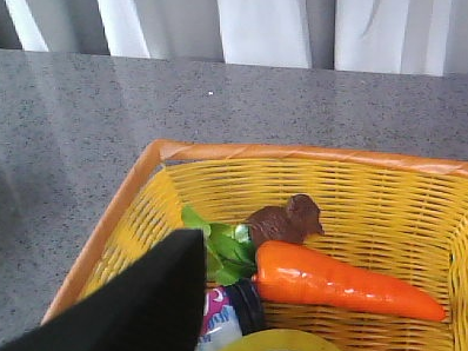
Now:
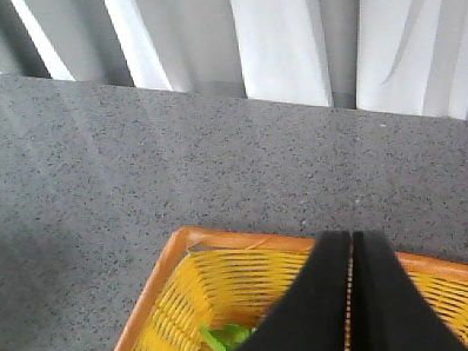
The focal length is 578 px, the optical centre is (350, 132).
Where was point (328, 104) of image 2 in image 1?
[307, 65]
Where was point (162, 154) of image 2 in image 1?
[140, 107]
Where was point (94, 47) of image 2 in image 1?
[70, 18]
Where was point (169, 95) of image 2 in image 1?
[147, 61]
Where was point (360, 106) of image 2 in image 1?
[339, 66]
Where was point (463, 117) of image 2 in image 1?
[440, 73]
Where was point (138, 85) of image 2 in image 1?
[114, 54]
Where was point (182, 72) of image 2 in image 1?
[162, 39]
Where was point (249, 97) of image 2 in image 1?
[228, 61]
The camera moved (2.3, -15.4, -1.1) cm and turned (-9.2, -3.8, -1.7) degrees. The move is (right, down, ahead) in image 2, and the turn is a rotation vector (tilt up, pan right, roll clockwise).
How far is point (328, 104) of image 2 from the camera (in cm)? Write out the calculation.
Same point in image 1: (307, 65)
Lens distortion: small
Corrected for the turn = (307, 65) rotated by (9.2, 3.8, 1.7) degrees = (348, -32)
Shift in y = -32 − 104 = -136 px
Pixels from centre = -32 − 132 = -164 px
Depth = (focal length × move down − pixels from centre × move ahead) ÷ shift = (578 × (-15.4) − (-164) × (-1.1)) ÷ (-136) = (-8901.2 − 180.4) ÷ (-136) = -9081.6 ÷ (-136) = 66.8 cm
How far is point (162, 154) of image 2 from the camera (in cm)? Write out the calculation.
Same point in image 1: (140, 107)
Lens distortion: small
Corrected for the turn = (140, 107) rotated by (9.2, 3.8, 1.7) degrees = (181, 8)
Shift in y = 8 − 154 = -146 px
Pixels from centre = 8 − 132 = -124 px
Depth = (focal length × move down − pixels from centre × move ahead) ÷ shift = (578 × (-15.4) − (-124) × (-1.1)) ÷ (-146) = (-8901.2 − 136.4) ÷ (-146) = -9037.6 ÷ (-146) = 61.9 cm
